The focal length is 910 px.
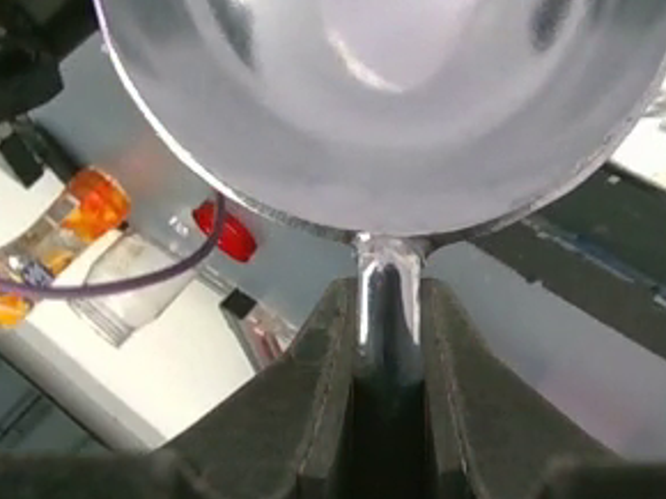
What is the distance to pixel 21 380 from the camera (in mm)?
2583

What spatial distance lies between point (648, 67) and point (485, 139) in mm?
18

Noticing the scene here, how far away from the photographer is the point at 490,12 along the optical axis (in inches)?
3.28

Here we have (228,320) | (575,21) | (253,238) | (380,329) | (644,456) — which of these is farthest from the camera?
(228,320)

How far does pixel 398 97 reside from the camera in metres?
0.09

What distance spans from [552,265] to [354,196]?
0.37 metres

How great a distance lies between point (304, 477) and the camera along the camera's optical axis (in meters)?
0.07

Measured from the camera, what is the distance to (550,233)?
0.43 metres

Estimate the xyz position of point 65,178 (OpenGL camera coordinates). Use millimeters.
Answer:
(-302, 82, -1046)

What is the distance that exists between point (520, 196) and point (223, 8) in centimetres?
3.6

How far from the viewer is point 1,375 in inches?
102.16

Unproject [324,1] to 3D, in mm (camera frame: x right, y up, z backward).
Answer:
(-1, 23, -84)

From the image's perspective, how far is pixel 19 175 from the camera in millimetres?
1127

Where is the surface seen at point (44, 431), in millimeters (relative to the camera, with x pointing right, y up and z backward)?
(-760, -477, -2491)

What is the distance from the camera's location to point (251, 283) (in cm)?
88.2

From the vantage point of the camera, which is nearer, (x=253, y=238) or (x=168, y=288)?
(x=253, y=238)

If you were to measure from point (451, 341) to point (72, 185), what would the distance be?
2.888 ft

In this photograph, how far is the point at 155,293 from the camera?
0.81 metres

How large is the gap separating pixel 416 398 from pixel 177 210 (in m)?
0.78

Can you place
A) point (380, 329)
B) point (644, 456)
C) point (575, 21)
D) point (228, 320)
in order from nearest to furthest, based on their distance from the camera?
point (575, 21) < point (380, 329) < point (644, 456) < point (228, 320)

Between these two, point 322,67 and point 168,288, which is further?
point 168,288

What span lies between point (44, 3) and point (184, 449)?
0.47 meters

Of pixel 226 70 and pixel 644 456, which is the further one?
pixel 644 456
